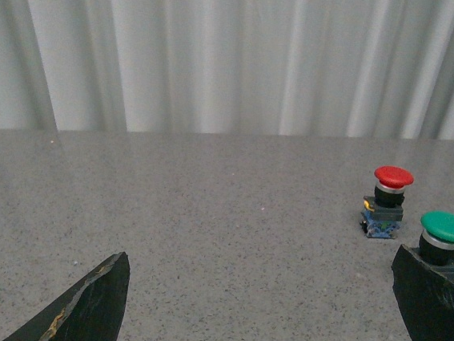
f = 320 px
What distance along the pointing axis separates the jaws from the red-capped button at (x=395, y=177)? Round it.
21 cm.
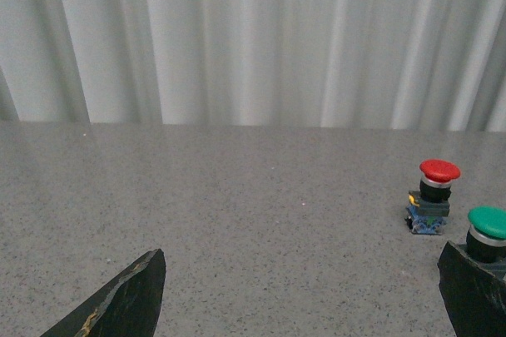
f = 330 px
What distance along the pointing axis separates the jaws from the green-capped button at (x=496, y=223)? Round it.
12 cm.
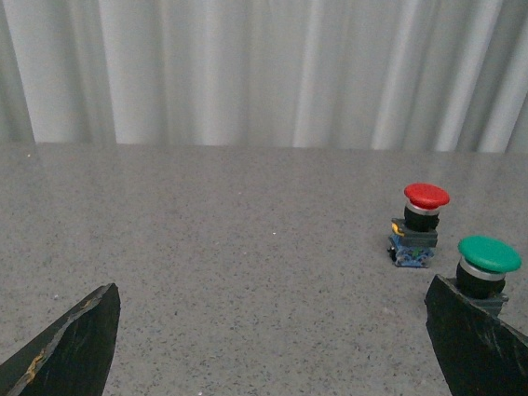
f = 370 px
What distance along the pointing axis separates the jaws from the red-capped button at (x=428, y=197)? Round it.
21 cm.
